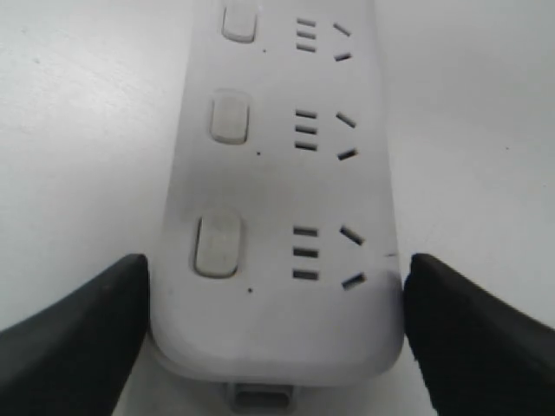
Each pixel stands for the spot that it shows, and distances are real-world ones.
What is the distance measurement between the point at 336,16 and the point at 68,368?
142mm

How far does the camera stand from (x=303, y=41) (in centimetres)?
15.3

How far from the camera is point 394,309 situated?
12.0 cm

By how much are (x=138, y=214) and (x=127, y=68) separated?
6.1cm

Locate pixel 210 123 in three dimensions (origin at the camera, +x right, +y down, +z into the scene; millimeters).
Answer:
(-20, -20, 130)

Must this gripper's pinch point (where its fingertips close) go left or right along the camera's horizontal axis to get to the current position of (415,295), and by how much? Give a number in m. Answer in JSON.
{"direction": "right", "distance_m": 0.035}

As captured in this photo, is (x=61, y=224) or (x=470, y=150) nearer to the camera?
(x=61, y=224)

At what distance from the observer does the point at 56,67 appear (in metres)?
0.161

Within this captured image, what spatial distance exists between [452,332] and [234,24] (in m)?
0.116

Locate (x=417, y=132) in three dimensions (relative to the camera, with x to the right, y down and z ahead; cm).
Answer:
(6.3, -2.5, 19.2)

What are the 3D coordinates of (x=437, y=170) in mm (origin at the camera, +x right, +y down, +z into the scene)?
(70, -8, 185)

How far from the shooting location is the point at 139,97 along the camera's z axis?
6.46 inches

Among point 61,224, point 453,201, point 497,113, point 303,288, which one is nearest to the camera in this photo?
point 303,288

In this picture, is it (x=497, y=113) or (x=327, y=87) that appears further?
(x=497, y=113)

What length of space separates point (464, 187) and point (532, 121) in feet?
0.204

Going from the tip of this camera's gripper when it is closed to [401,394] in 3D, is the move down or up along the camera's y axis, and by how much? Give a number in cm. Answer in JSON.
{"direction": "down", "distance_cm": 3.6}

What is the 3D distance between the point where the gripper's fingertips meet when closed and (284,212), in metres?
0.025

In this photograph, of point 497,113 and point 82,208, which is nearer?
point 82,208

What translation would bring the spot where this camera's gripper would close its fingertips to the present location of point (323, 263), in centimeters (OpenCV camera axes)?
(1.2, -1.1, 0.1)

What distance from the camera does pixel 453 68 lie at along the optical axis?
21.5 centimetres

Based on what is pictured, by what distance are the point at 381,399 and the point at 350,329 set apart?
4.2 cm

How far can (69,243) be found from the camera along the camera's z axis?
5.36 inches

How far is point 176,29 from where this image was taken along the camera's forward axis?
18.2 cm

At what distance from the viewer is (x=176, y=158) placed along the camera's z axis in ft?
0.410

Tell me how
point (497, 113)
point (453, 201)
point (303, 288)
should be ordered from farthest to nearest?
point (497, 113), point (453, 201), point (303, 288)

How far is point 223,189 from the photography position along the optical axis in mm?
123
